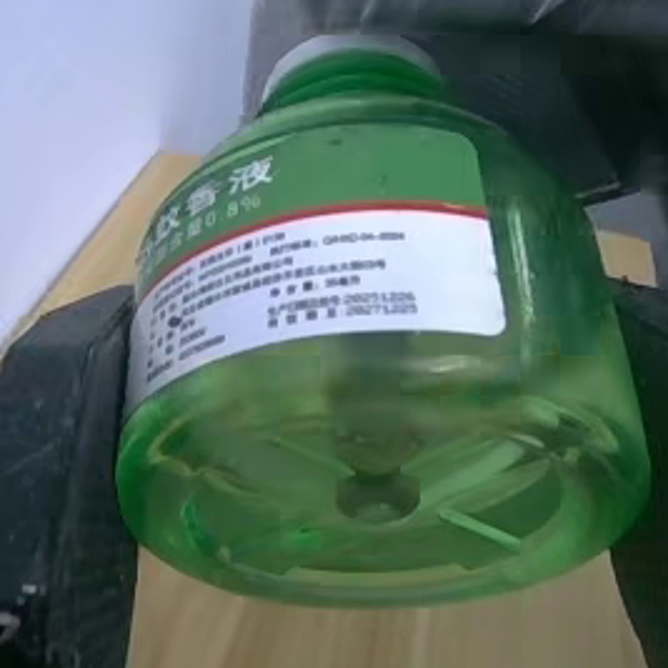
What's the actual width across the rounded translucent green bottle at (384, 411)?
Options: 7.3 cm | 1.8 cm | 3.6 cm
3.6 cm
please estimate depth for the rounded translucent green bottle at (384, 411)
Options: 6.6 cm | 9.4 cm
6.6 cm
